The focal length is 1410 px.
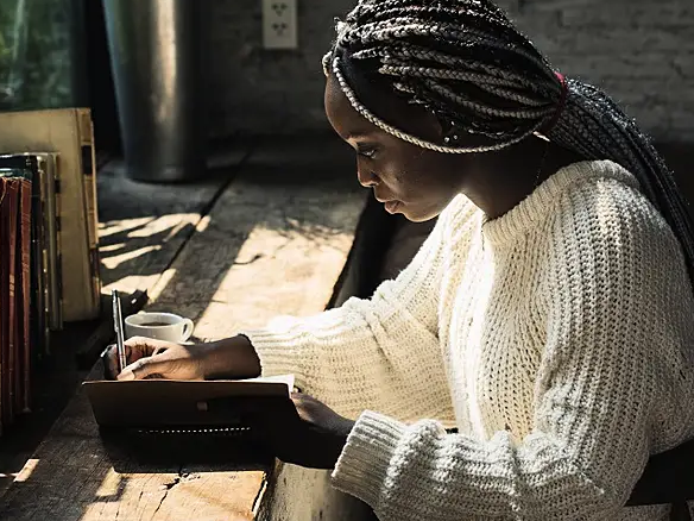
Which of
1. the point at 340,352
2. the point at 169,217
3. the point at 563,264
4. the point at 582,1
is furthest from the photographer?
the point at 582,1

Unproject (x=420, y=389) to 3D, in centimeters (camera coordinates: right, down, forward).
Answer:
(10, 17, 189)

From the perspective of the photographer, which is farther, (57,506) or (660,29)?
(660,29)

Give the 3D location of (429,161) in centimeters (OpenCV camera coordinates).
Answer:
(9, -11, 157)

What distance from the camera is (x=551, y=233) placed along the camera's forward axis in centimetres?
153

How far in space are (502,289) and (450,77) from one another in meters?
0.27

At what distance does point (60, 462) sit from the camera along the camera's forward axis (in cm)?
164

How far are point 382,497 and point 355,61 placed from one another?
48cm

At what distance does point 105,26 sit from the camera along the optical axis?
11.5ft

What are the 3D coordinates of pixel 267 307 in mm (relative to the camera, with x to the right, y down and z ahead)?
(-123, 73, 2218)

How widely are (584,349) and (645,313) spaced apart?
0.08m

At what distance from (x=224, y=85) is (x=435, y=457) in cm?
234

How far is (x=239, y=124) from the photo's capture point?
365 centimetres

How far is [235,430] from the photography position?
1610 millimetres

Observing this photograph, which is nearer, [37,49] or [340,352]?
[340,352]

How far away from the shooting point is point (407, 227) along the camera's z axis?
2.99 metres

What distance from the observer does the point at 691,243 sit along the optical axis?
1.57 metres

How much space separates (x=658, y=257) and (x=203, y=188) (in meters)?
1.77

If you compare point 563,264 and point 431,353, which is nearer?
point 563,264

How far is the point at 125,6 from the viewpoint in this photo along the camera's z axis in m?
2.96

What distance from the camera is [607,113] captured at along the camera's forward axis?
1.62 meters

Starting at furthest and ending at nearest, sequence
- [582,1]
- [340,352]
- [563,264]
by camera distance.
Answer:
[582,1]
[340,352]
[563,264]

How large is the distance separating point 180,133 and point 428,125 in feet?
5.37
